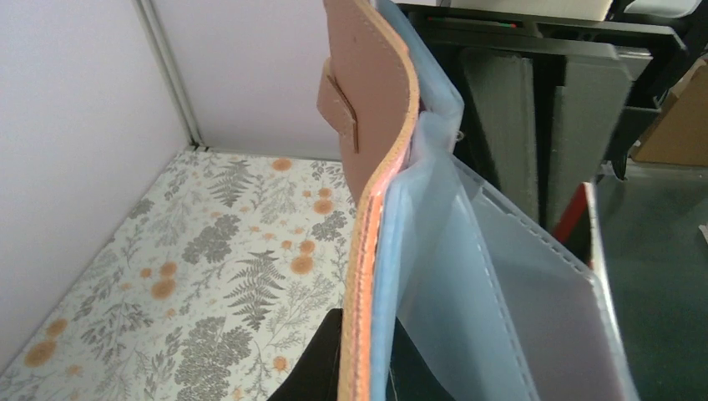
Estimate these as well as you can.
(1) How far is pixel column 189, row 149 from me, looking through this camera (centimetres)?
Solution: 91.6 cm.
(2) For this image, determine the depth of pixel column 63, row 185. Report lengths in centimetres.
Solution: 58.7 cm.
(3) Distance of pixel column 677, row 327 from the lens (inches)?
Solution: 21.7 in.
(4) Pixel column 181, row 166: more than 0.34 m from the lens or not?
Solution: Yes.
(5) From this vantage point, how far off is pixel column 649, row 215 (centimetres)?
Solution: 71.4 cm.
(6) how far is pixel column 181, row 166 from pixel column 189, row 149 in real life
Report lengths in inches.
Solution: 3.4 in.
